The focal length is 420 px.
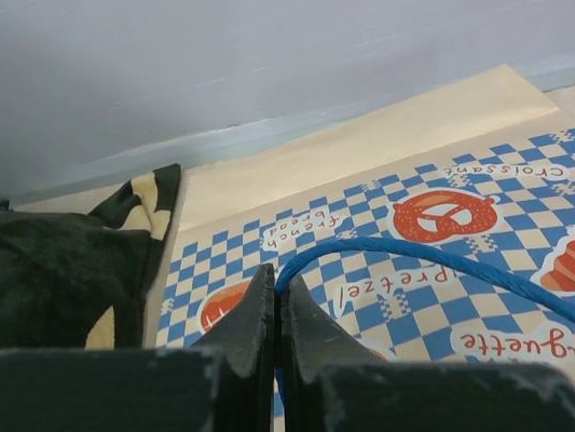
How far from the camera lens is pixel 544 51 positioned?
457 millimetres

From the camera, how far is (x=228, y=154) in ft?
1.764

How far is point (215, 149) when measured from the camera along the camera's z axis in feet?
1.777

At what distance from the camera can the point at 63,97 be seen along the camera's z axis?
465mm

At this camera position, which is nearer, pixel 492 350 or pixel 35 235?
pixel 492 350

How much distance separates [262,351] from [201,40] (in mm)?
399

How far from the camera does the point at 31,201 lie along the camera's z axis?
601 mm

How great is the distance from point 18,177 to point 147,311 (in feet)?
1.003

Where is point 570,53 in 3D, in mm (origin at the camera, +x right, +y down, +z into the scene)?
(306, -176, 462)

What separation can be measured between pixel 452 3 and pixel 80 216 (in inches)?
17.36

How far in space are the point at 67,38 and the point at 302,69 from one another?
23.4 cm

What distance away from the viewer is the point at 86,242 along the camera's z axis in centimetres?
42.5

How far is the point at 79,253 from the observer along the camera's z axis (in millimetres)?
413

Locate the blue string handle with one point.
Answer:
(446, 257)

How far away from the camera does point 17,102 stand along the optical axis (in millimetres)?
464

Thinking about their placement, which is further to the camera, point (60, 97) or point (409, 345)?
point (60, 97)

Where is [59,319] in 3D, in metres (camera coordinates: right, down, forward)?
(-0.207, 0.094, 0.375)

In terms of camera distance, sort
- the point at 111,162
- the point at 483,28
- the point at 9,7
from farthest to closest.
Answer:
the point at 111,162 → the point at 483,28 → the point at 9,7
